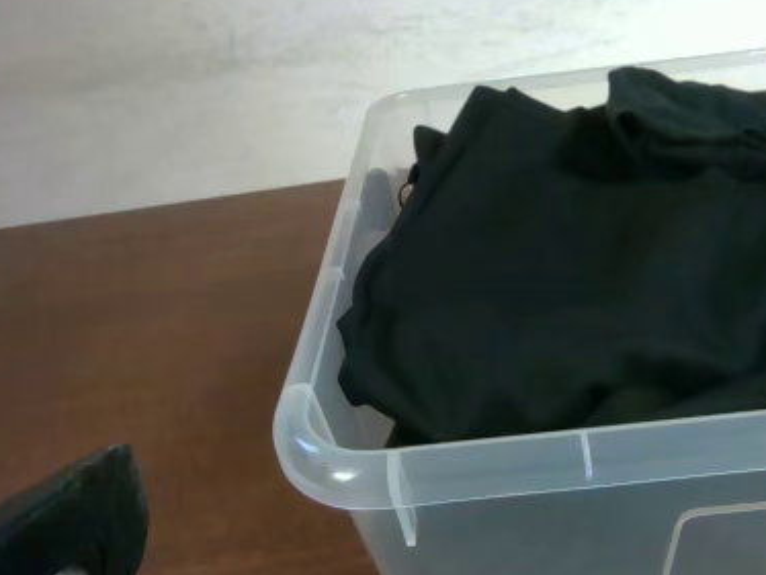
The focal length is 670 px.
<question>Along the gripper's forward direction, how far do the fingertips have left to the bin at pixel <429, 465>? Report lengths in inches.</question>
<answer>1.5</answer>
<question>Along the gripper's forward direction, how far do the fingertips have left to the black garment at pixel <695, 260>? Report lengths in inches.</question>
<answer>4.3</answer>
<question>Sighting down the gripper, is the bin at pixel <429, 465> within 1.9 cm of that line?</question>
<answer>no</answer>
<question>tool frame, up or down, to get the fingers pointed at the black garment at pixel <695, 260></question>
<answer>down</answer>
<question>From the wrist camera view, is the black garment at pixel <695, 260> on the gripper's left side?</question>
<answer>no</answer>
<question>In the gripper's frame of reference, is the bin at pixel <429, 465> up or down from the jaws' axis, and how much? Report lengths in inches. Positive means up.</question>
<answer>-1.4</answer>
